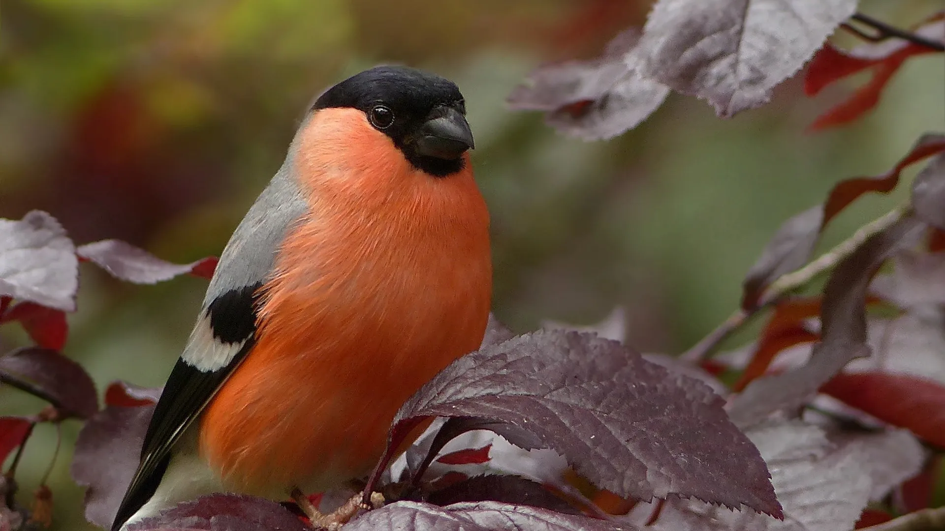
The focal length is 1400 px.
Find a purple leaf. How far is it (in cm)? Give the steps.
Position in the image: (604, 417)
Endpoints: (445, 368), (766, 470)
Size in pixels = √((766 − 445)² + (470 − 368)²) = 337 px
True size ≈ 6.7 cm
Distance from the camera = focal length × true size / size in pixels = 1400 × 6.7 / 337 = 27.8 cm
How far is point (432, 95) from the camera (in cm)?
37.0
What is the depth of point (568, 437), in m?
0.27
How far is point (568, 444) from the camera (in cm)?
26.9
